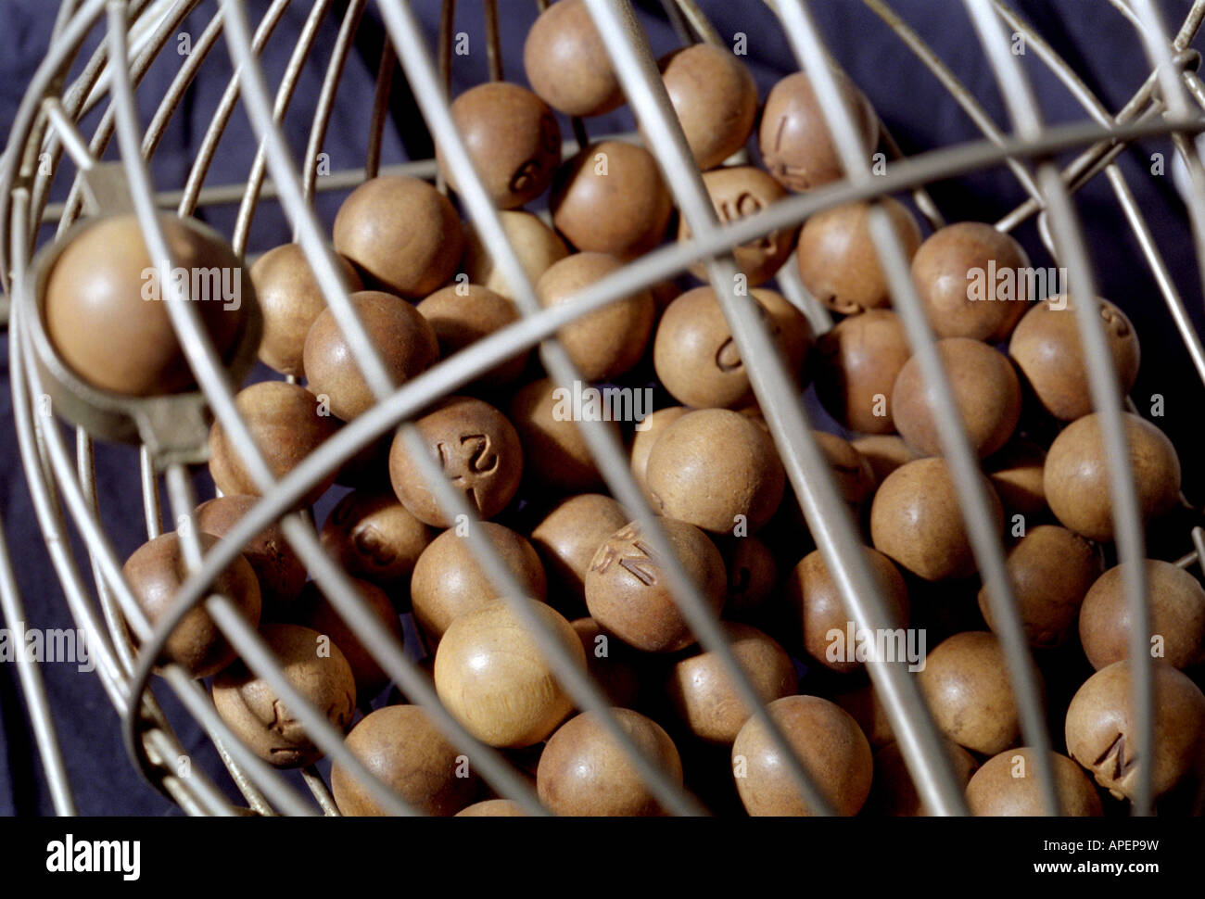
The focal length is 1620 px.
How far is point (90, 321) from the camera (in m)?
0.177
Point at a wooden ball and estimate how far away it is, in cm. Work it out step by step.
Pixel: (133, 305)
Opposite edges: (47, 327), (240, 279)
Size in pixels = √((240 - 47)² + (327 - 279)²) = 199 px
Actual size ≈ 2.2 cm
Distance from the camera = focal length · actual size / size in pixels = 1620 · 2.2 / 199 = 17.9 cm
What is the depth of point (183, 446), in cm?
18.5
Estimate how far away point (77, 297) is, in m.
0.177
